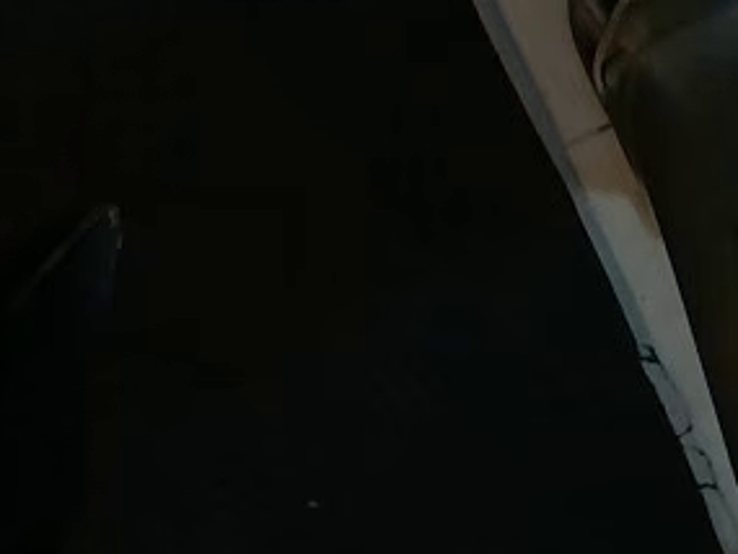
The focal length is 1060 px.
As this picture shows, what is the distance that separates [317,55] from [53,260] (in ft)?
1.694

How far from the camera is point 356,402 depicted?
25.90 inches

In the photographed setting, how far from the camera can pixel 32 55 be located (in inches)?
24.22

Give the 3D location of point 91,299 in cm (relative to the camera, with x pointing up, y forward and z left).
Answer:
(-0.2, 10.5, 2.7)

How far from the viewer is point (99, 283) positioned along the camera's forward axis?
0.109 metres

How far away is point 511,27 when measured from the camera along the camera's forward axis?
589 millimetres

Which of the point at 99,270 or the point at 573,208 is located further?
the point at 573,208

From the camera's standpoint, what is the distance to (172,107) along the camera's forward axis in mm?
617

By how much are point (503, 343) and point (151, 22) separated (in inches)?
11.07

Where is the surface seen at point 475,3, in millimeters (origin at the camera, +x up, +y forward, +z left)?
(155, 584, -61)

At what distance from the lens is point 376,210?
0.621m

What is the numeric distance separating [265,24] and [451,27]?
0.107 m

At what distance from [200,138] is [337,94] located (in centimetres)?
8.7

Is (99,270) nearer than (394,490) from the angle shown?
Yes

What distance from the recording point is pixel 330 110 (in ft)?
1.987

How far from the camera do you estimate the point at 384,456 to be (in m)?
0.666

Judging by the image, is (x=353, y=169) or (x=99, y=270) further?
(x=353, y=169)

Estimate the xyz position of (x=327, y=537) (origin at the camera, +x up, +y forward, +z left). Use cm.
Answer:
(-16.0, 68.5, 2.5)

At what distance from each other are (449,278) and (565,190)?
0.282 ft

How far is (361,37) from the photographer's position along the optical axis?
1.942 feet
